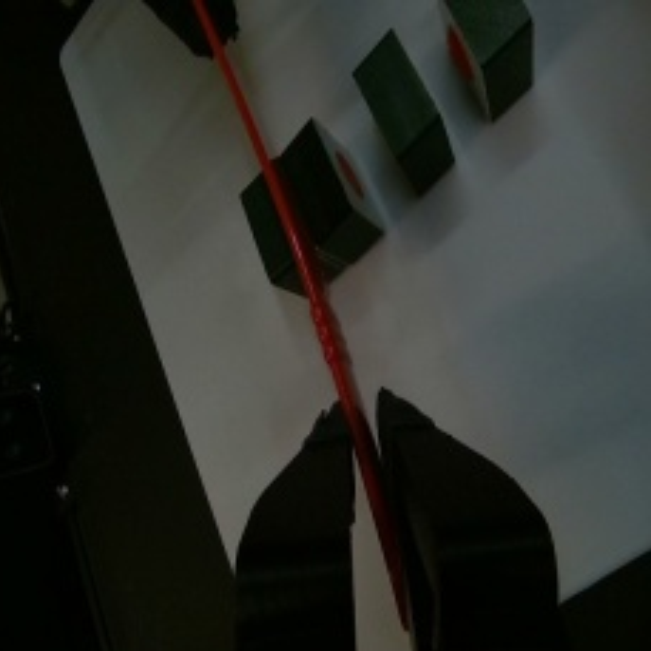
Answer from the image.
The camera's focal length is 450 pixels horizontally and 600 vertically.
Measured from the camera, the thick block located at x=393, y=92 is 17.2 cm away.
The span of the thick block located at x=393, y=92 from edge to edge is 2.1 cm.
